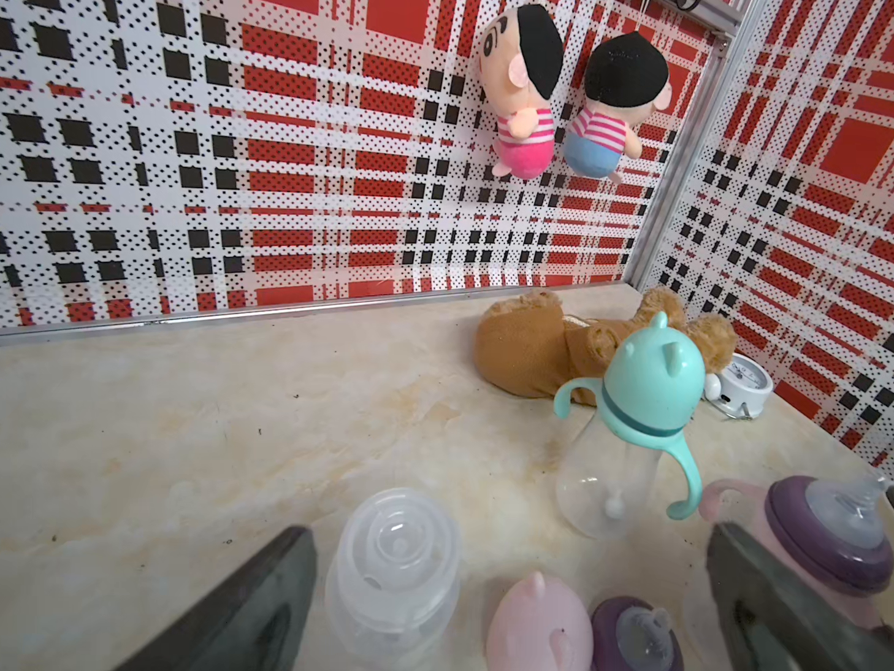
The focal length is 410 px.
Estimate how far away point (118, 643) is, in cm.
23.1
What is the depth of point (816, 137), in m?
0.645
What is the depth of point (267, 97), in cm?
43.5
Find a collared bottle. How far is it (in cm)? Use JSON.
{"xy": [825, 535], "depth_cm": 23.5}
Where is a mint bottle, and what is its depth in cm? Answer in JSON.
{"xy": [647, 388], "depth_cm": 28.8}
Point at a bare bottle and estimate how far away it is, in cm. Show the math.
Location: (392, 572)
Opposite edges: (336, 550), (456, 608)
Apparent size = √((456 − 336)² + (608 − 550)²) = 133 px
Real size ≈ 5.6 cm
Distance = focal length × real size / apparent size = 410 × 5.6 / 133 = 17.3 cm
